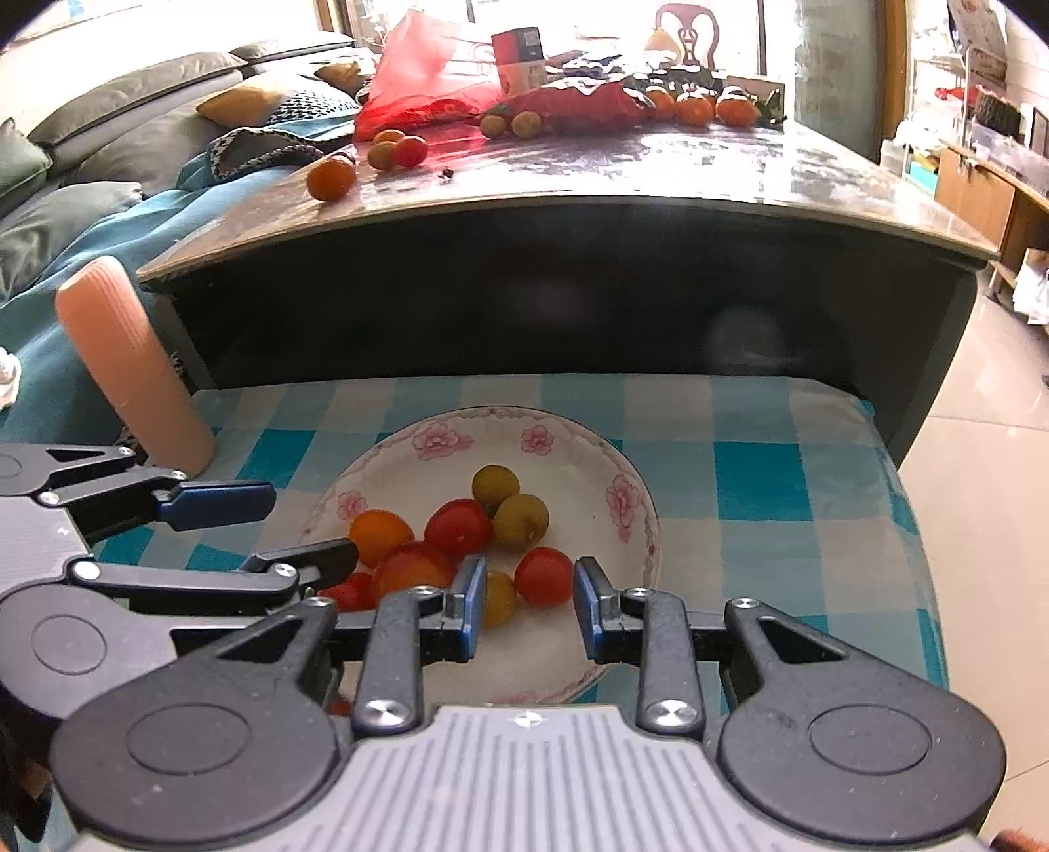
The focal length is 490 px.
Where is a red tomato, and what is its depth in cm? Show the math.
Location: (543, 575)
Endpoints: (543, 546), (543, 608)
Size in pixels = 608 - 546 = 62 px
Real size ≈ 2.9 cm
Distance = focal length * real size / size in pixels = 490 * 2.9 / 62 = 22.9 cm
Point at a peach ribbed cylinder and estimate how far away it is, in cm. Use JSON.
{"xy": [132, 367], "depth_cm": 25.5}
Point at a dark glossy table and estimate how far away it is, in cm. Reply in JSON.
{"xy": [591, 184], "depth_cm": 23.3}
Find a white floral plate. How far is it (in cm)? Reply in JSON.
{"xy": [630, 499], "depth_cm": 23.5}
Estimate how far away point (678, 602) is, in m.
0.093
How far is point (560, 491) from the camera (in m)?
0.266
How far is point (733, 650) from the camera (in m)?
0.080
